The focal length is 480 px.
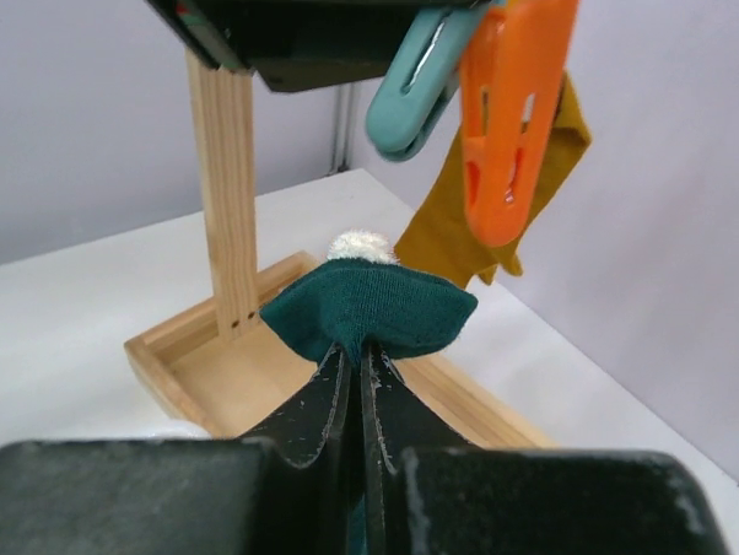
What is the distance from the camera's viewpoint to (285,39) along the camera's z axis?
158 millimetres

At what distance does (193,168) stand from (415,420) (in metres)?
0.741

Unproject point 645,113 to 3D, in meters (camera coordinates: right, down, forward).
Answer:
(0.273, -0.162, 0.474)

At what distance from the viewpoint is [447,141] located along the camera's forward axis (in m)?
0.703

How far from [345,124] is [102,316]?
0.509 metres

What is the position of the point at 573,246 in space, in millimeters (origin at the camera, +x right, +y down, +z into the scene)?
(250, -38, 586)

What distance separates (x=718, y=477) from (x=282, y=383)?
48.3cm

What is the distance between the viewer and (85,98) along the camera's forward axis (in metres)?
0.599

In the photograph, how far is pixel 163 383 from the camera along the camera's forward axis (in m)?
0.449

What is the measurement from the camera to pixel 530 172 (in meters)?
0.130

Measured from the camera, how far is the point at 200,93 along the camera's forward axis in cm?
35.9

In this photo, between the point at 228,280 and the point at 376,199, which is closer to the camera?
the point at 228,280

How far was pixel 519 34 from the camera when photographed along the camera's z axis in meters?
0.109

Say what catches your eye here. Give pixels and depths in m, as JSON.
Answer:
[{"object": "teal clip", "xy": [417, 93], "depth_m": 0.123}, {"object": "orange clip", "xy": [513, 124], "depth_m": 0.121}]

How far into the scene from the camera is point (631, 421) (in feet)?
1.800

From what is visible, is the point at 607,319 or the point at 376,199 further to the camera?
the point at 376,199

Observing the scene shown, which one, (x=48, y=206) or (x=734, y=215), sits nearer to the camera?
(x=734, y=215)

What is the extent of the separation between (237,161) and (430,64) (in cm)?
32.3
